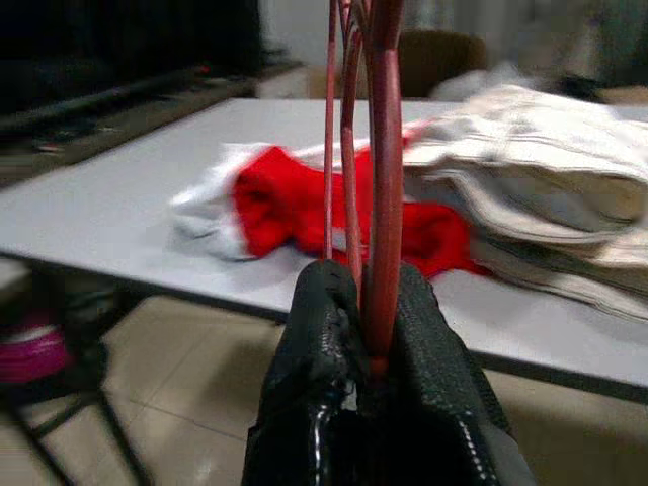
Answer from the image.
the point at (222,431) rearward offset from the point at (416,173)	27.1 inches
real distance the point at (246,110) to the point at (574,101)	27.1 inches
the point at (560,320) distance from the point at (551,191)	3.4 inches
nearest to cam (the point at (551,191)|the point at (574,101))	the point at (551,191)
